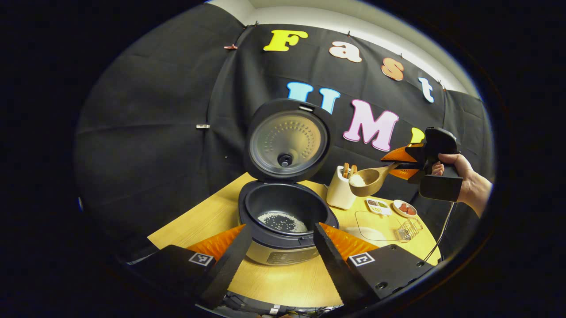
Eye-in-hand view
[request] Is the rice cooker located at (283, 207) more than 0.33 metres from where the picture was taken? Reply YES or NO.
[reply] YES
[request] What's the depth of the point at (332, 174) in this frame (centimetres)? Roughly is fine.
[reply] The range from the camera to the point at (332, 174) is 83 centimetres.
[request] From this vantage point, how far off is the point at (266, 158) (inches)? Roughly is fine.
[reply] The point at (266, 158) sits 15 inches from the camera.
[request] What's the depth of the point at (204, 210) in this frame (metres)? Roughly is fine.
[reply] Measured from the camera, the point at (204, 210) is 0.40 metres away.
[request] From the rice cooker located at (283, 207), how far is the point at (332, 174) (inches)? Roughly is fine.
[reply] The rice cooker located at (283, 207) and the point at (332, 174) sit about 20 inches from each other.
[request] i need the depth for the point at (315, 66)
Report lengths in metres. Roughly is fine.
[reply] Seen from the camera, the point at (315, 66) lies at a depth of 0.69 metres.
